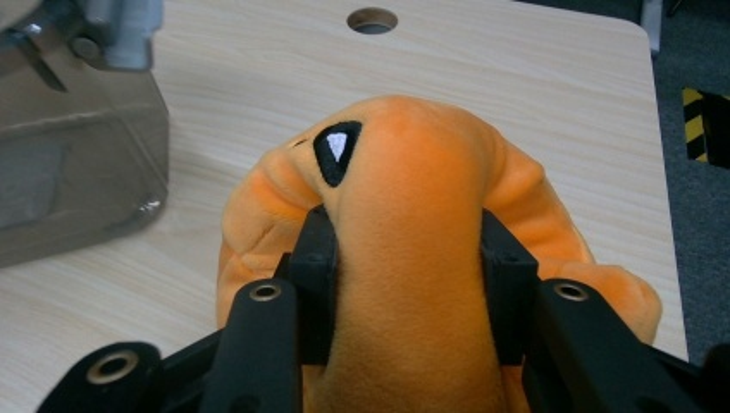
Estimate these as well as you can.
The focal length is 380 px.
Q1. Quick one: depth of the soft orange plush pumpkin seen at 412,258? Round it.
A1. 0.08 m

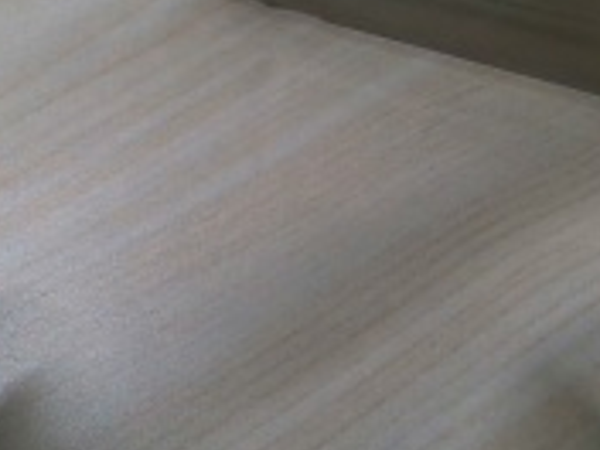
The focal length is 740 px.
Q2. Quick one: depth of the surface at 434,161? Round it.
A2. 0.13 m

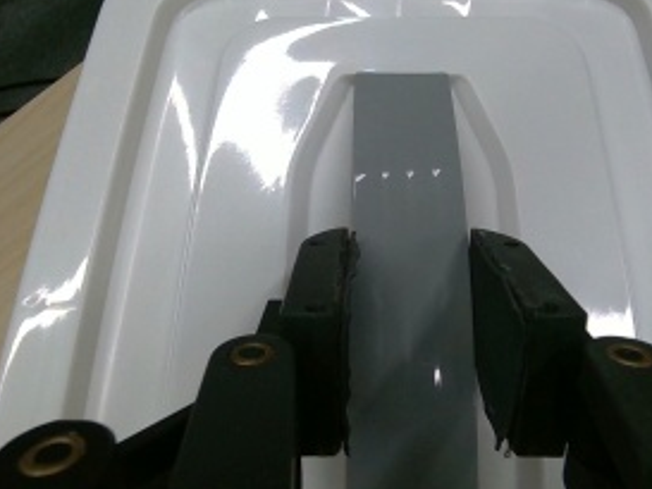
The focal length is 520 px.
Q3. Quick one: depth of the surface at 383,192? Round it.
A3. 0.11 m

